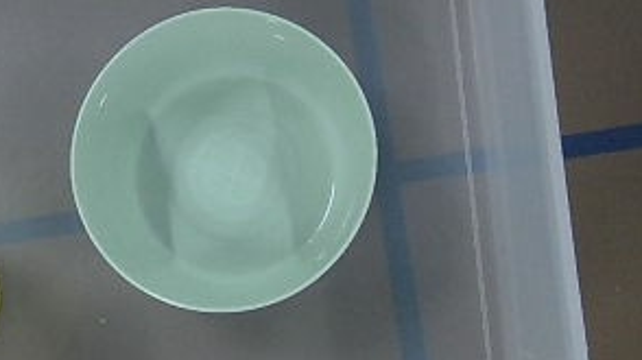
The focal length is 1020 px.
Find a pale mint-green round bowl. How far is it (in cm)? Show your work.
Location: (223, 142)
Edge pixels: (155, 297), (291, 24)
Size in pixels = √((291 - 155)² + (297 - 24)²) = 305 px
True size ≈ 12.1 cm
Distance = focal length · true size / size in pixels = 1020 · 12.1 / 305 = 40.5 cm
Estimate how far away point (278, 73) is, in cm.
43.1
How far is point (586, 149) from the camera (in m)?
0.425
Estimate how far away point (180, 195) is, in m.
0.439
